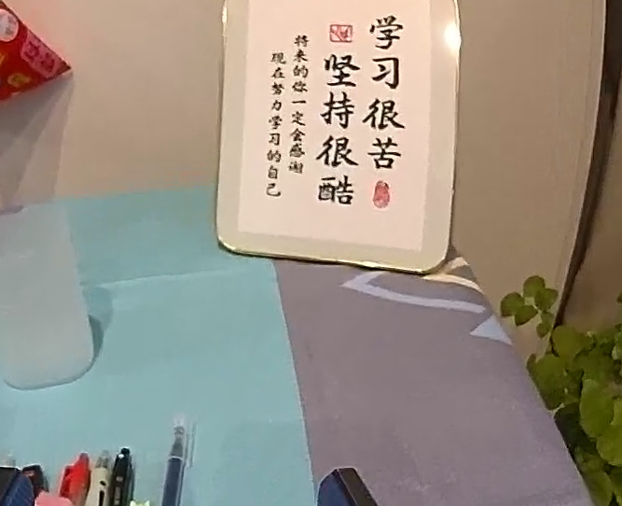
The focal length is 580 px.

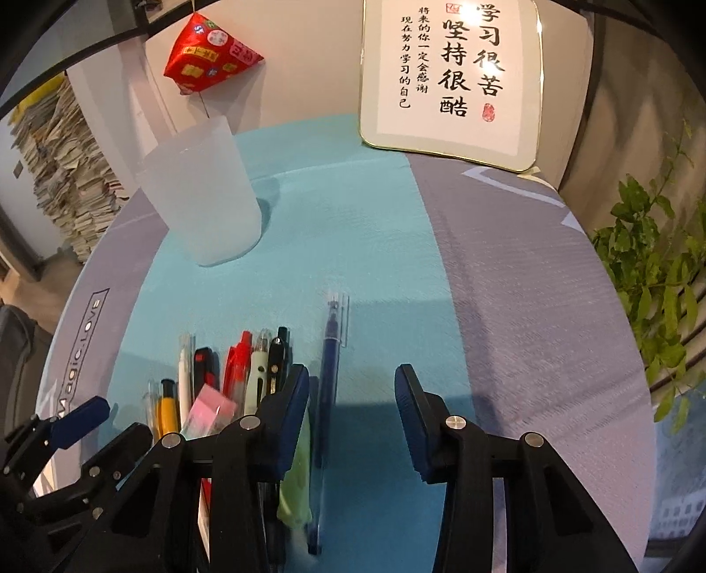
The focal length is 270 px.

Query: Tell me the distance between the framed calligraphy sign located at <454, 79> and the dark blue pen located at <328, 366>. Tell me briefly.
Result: Looks like 28.4 cm.
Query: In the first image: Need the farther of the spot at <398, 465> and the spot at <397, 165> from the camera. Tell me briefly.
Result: The spot at <397, 165> is farther.
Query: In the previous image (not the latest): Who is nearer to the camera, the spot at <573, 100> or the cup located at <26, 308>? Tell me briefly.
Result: The cup located at <26, 308>.
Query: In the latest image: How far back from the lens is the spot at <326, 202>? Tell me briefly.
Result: Depth: 21.6 cm.
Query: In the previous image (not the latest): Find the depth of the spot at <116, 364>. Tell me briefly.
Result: Estimated at 35.2 cm.
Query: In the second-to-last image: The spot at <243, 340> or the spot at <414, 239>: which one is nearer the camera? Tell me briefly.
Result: The spot at <243, 340> sits closer.
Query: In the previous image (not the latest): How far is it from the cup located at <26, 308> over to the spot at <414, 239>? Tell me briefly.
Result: I get 28.7 cm.
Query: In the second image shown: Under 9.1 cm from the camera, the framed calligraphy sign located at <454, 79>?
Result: No.
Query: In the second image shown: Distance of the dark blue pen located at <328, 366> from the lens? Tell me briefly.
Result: Somewhere near 13.9 cm.
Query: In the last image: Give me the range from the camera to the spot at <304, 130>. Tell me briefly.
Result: The spot at <304, 130> sits about 32.0 cm away.
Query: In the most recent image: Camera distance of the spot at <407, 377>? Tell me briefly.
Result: It's about 10.6 cm away.
